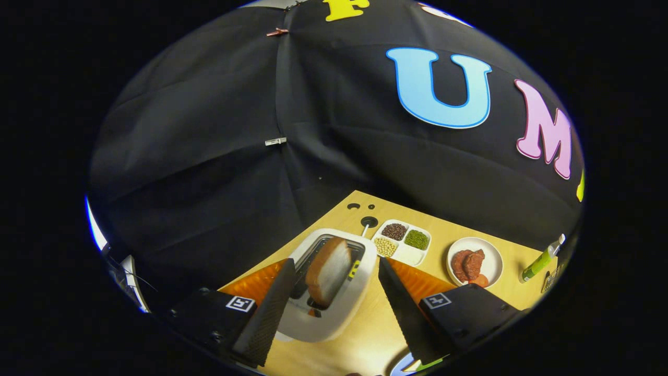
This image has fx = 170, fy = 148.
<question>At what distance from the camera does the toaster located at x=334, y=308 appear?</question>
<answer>Roughly 15.7 cm.</answer>
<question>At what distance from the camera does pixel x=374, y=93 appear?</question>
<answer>Roughly 44.7 cm.</answer>
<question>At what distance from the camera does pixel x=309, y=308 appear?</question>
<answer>Roughly 15.8 cm.</answer>
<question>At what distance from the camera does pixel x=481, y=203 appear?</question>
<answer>Roughly 41.9 cm.</answer>
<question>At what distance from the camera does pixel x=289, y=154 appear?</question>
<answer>Roughly 72.9 cm.</answer>
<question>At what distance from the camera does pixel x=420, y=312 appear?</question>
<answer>Roughly 6.2 cm.</answer>
